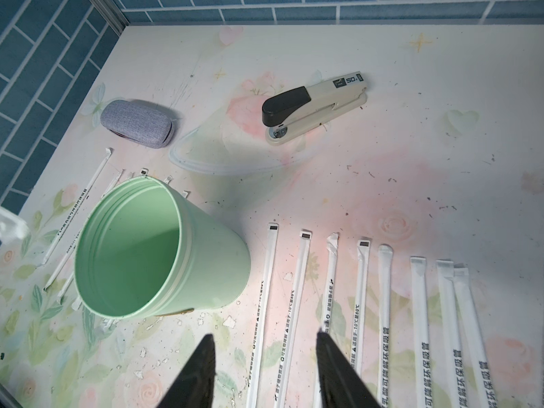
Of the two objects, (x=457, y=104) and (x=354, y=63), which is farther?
(x=354, y=63)

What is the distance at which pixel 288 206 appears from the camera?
1.065 ft

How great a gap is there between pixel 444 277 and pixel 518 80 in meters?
0.262

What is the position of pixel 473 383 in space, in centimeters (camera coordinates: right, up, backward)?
(19.3, -16.1, -22.6)

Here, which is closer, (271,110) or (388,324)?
(388,324)

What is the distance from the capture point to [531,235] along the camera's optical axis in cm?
25.8

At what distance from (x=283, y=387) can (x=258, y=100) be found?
15.33 inches

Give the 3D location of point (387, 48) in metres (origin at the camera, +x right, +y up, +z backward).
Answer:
(0.178, 0.227, -0.378)

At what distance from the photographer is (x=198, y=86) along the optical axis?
44.6 cm

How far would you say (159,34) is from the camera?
532 millimetres

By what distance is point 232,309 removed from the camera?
29.4 centimetres

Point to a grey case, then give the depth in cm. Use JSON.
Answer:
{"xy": [138, 123], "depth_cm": 39.8}

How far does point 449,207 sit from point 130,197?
13.85 inches

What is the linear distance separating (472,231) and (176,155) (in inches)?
16.89

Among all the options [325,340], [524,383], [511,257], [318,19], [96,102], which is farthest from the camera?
[96,102]

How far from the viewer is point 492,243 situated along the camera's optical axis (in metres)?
0.262

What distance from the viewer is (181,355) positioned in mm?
289

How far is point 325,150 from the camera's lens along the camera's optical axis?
341mm

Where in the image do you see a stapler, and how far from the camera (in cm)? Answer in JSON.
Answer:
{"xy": [311, 106], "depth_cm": 32.3}

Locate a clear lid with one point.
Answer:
(223, 155)
